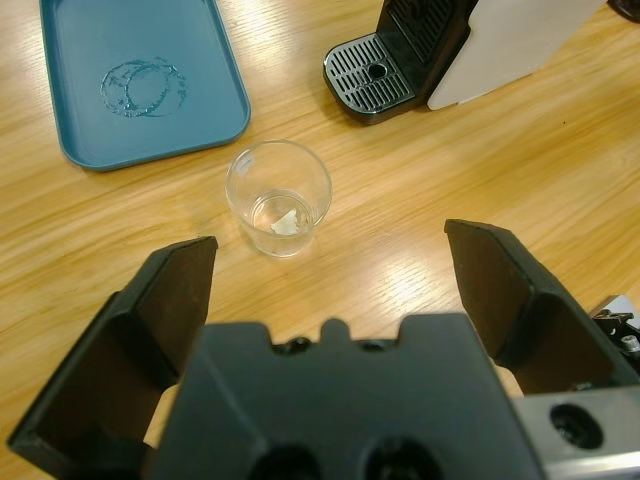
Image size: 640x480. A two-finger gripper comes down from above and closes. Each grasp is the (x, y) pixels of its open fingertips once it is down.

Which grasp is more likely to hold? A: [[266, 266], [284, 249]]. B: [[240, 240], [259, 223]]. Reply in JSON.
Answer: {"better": "B", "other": "finger_hits_object"}

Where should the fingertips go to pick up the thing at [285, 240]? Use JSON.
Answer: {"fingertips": [[218, 192], [253, 194]]}

